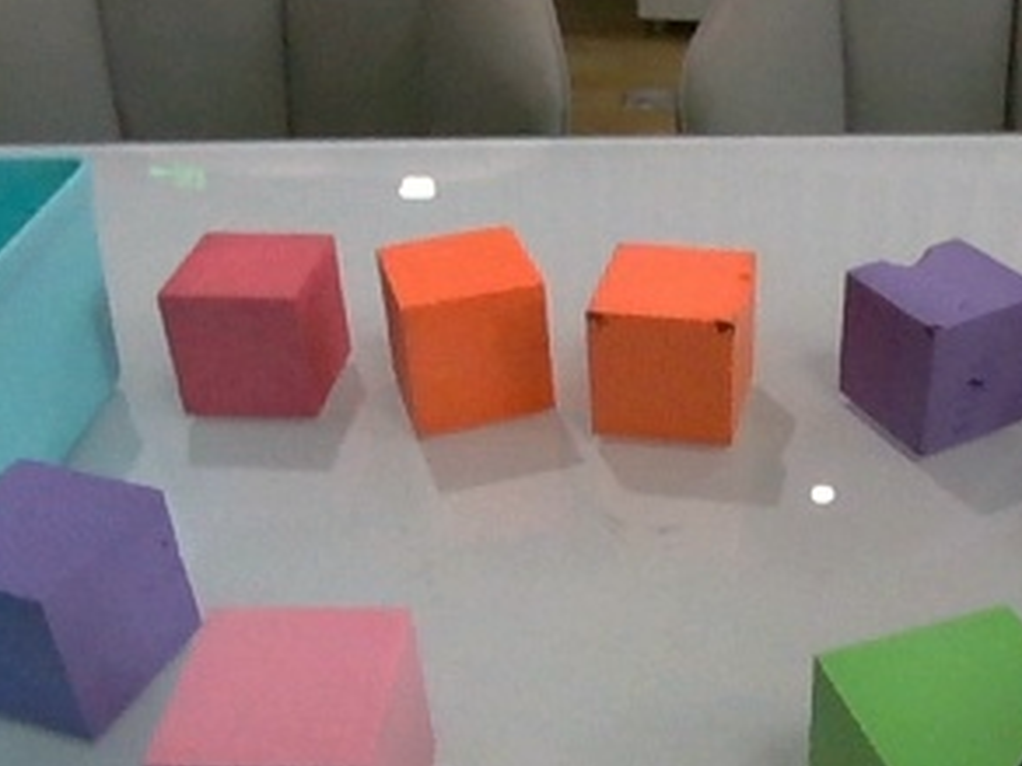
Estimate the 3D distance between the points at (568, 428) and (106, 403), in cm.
20.0
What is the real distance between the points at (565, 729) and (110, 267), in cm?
28.0
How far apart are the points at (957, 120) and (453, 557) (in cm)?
64.2
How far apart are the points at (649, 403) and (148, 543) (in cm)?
20.6
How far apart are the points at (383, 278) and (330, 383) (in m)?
0.051
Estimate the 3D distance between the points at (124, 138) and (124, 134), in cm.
0.3
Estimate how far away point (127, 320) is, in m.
0.585
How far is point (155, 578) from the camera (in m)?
0.450
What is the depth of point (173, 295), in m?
0.571
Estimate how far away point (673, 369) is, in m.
0.545
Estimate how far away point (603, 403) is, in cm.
57.2
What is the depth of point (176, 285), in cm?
57.1
